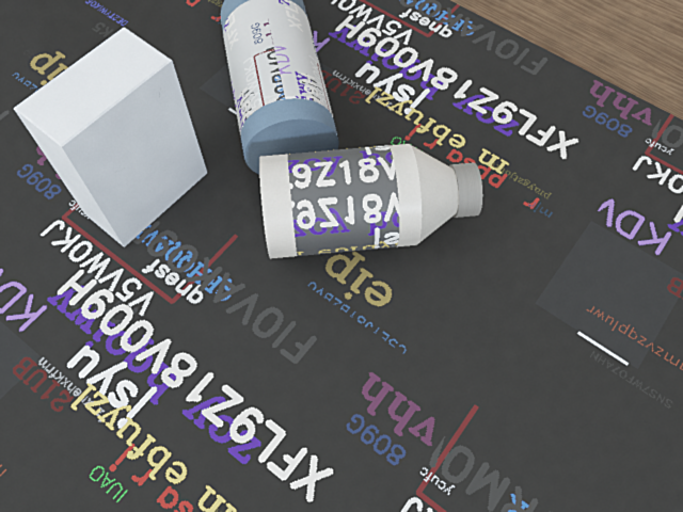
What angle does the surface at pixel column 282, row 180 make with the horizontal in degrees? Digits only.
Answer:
4
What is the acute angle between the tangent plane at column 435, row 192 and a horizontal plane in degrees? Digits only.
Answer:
45
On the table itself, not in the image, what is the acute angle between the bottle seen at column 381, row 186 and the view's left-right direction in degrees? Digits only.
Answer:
6
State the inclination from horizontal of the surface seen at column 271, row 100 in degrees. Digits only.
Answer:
15
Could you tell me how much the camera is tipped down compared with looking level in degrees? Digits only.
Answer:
63
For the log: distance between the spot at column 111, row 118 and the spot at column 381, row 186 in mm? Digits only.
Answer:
137
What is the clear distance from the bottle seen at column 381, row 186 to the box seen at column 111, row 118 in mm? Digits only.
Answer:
41
